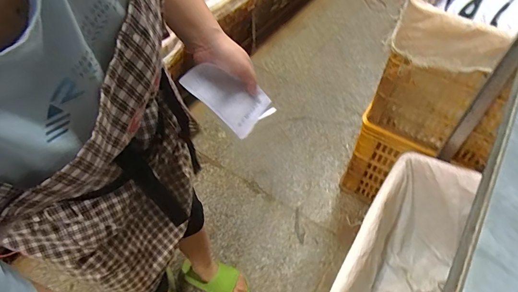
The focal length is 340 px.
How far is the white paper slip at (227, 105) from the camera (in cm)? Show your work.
Edges: (194, 66), (257, 122)
Real span ~ 13.1 cm
Apparent span = sqrt((257 - 194)**2 + (122 - 66)**2) = 84 px
Depth = focal length * real span / apparent span = 340 * 13.1 / 84 = 53.0 cm
